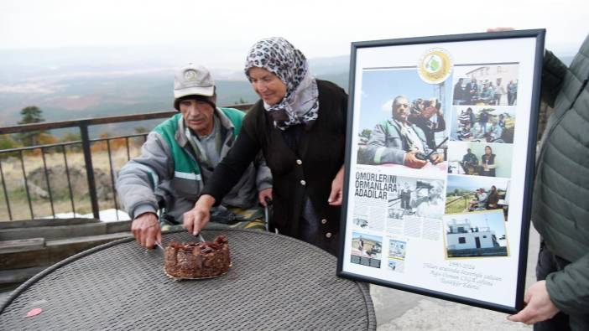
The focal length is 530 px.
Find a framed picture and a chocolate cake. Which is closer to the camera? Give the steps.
Framed picture: pixel (443, 165), depth ≈ 160.3 cm
Chocolate cake: pixel (197, 259), depth ≈ 184.4 cm
Compare the depths: 160.3 < 184.4
Answer: framed picture
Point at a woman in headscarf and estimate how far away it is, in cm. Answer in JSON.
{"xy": [288, 145], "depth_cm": 224.0}
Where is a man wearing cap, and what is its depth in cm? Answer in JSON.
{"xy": [187, 161], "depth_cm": 259.2}
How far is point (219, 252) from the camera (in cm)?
186.7
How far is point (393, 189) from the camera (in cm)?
168.6
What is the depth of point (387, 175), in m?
1.694
